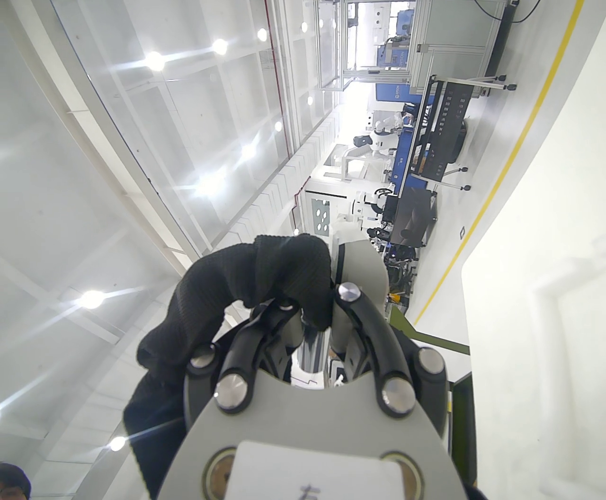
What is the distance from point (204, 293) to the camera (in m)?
0.083

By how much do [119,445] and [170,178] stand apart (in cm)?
413.3

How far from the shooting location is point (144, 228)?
9.903ft

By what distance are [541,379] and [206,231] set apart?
415.7 centimetres

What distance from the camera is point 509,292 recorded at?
42.0 centimetres

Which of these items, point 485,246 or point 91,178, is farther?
point 91,178

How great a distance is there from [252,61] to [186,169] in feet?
7.604

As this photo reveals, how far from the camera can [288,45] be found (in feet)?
13.551

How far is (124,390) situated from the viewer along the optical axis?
320.8 cm

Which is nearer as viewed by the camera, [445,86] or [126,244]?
[445,86]

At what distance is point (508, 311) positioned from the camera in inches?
16.25

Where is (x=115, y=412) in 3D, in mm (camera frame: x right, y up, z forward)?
(-3026, -2666, 3111)

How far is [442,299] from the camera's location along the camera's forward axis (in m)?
2.705

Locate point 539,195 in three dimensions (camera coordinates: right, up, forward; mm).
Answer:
(409, 78, 389)

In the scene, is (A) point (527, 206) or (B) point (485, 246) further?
(B) point (485, 246)

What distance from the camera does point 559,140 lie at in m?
0.355

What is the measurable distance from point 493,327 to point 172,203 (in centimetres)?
375.1
